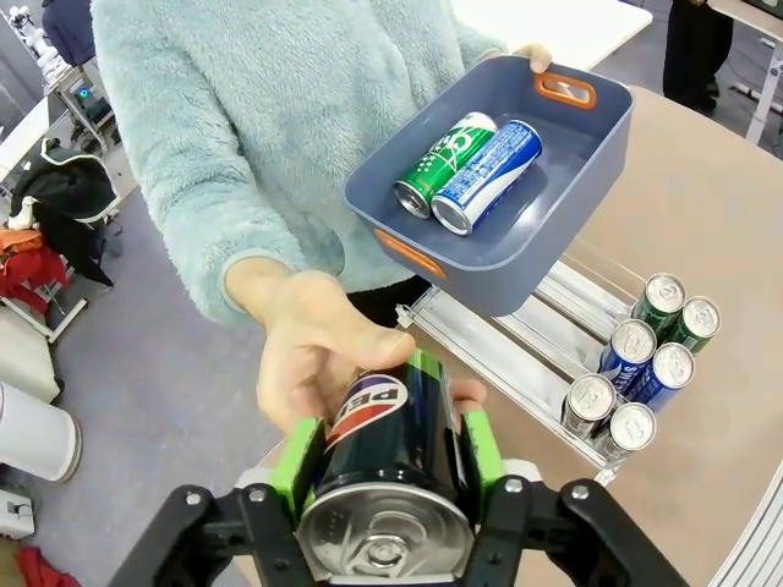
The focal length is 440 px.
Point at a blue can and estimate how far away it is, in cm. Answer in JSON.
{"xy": [480, 184], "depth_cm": 40.7}
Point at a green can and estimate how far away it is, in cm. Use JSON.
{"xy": [471, 133], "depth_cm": 44.3}
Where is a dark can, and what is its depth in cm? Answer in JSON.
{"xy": [384, 516], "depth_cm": 10.0}
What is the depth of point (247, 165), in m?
0.425
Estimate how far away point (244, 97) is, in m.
0.408
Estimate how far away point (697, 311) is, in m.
0.418
